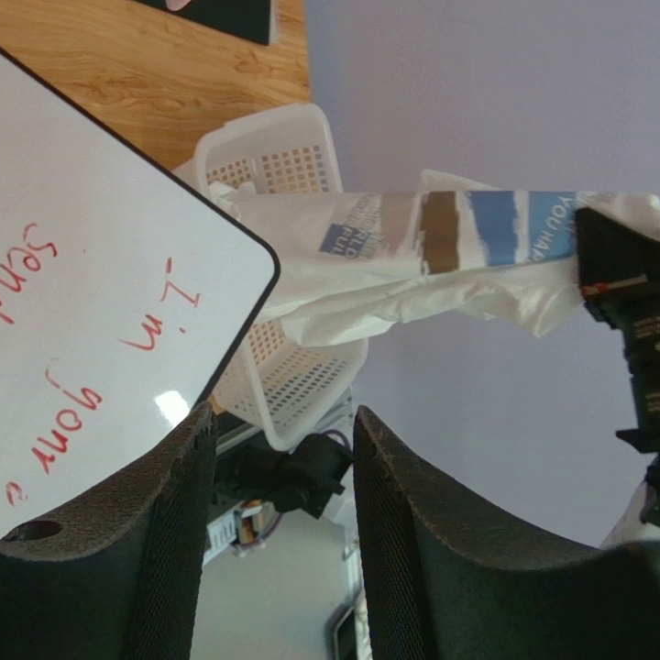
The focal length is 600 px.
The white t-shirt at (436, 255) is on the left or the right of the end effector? Right.
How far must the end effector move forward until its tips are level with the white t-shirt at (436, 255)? 306 millimeters.
